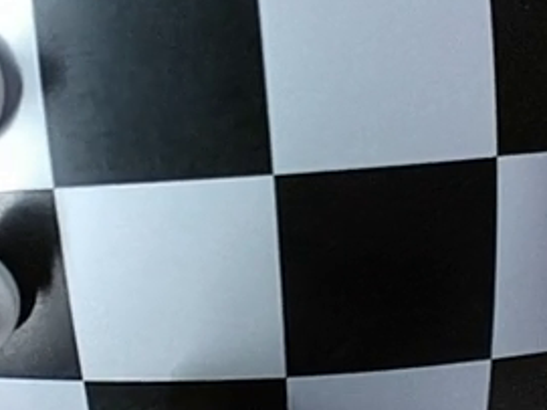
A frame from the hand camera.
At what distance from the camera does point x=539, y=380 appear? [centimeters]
10 cm from the camera.
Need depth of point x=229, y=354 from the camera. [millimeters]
The camera is 102 mm from point x=229, y=354.
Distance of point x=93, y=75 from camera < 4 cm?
Nope.
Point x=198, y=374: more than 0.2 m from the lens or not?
Nope.
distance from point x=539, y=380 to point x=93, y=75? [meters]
roughly 0.08 m
